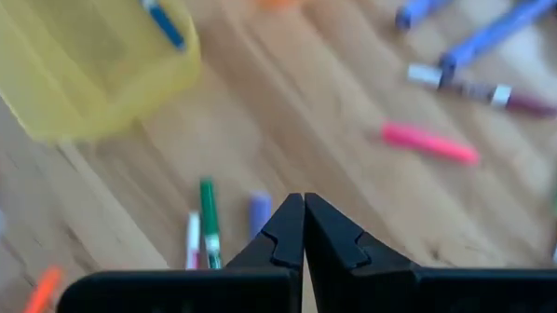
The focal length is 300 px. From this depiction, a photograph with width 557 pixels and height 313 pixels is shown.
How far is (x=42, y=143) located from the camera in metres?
0.249

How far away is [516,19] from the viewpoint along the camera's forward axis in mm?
260

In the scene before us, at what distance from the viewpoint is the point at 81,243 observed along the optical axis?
9.72 inches

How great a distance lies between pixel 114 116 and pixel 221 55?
0.101 metres

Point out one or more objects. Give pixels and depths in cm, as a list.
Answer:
- green marker (210, 224): 24.3 cm
- purple marker (259, 211): 25.3 cm

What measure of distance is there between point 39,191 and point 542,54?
0.453m

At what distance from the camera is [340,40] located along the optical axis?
0.264 metres

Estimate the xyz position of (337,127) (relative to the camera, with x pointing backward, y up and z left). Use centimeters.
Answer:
(-26.1, 2.5, -5.1)

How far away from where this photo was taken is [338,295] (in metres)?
0.065

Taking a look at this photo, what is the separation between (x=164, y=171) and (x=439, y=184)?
235mm

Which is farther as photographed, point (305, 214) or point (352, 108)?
point (352, 108)

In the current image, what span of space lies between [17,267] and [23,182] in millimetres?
70

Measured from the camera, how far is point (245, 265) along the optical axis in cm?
5.9

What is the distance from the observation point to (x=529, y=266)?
26.2 centimetres

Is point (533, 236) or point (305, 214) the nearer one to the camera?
point (305, 214)

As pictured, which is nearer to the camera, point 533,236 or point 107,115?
point 107,115

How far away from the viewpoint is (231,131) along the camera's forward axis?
0.256 m

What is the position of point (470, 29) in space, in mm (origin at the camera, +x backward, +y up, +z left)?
(-269, 114, -172)
